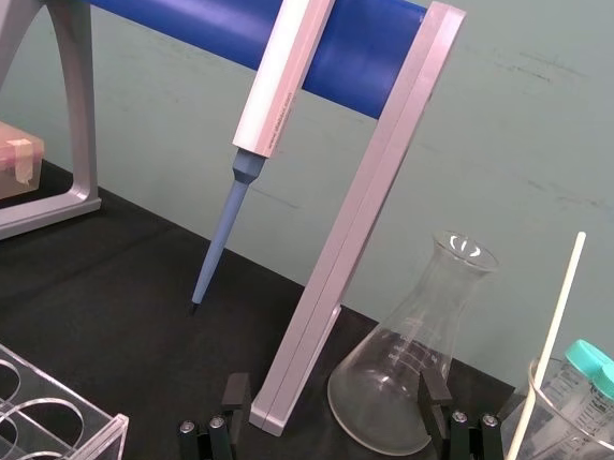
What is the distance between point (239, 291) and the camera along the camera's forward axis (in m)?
0.406

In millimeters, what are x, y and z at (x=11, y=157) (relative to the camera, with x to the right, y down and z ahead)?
(-279, -69, 397)

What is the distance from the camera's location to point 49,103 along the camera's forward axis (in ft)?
2.747

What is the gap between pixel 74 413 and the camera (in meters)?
0.244

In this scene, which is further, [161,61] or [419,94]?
[161,61]

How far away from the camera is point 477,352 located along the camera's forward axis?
0.675 metres

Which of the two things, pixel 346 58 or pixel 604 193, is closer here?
pixel 346 58

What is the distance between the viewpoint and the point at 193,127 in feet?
2.429

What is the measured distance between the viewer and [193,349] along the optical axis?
32.1 cm

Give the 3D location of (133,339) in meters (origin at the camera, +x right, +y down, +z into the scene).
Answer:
(-0.128, 0.081, 0.310)

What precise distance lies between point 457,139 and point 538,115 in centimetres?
10.4

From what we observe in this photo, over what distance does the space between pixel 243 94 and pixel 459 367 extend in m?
0.518

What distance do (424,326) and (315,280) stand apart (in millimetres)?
75

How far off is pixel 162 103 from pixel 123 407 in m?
0.608

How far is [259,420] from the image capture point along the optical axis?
271 mm

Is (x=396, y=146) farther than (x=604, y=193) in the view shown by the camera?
No

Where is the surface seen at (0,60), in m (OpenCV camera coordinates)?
(-0.211, -0.117, 0.291)

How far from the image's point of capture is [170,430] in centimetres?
25.5

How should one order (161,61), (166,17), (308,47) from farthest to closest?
1. (161,61)
2. (166,17)
3. (308,47)

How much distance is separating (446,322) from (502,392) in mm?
193

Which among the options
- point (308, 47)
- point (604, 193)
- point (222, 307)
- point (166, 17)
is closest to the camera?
point (308, 47)

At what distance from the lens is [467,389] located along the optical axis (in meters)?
0.382

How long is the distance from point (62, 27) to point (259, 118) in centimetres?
22.0
